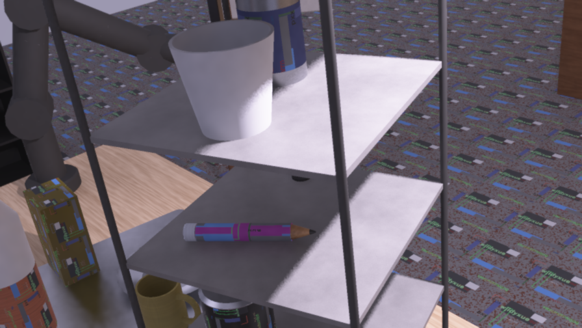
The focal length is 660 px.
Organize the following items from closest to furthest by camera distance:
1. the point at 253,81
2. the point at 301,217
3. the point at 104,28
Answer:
1. the point at 253,81
2. the point at 301,217
3. the point at 104,28

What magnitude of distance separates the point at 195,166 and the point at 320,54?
2266 mm

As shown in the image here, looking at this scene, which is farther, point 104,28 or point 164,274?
point 104,28

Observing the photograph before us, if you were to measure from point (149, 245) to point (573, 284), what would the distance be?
5.396 ft

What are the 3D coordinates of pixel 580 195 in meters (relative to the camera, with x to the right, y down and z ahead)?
(1.047, 0.114, 2.397)

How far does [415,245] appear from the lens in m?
2.249

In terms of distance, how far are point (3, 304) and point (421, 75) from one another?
0.657 meters

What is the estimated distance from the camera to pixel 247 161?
531 millimetres

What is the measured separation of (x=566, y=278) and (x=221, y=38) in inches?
68.38

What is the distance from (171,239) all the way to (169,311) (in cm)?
31.7

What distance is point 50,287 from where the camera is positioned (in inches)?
45.82

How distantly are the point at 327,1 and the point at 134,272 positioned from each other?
0.841 m

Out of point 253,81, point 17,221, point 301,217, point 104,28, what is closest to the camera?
point 253,81

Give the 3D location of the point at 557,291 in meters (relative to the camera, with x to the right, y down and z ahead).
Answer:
(0.790, 0.378, 1.963)

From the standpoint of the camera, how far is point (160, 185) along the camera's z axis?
4.750 feet

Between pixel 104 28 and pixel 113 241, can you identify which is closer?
pixel 113 241

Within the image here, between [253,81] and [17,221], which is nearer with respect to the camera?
[253,81]

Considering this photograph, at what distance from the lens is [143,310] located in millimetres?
994

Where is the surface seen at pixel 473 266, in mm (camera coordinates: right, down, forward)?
(581, 326, 2113)

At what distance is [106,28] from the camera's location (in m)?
1.414

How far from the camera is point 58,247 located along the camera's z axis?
112.5cm

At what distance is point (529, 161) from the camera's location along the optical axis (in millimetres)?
2656

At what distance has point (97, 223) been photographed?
133.7 cm
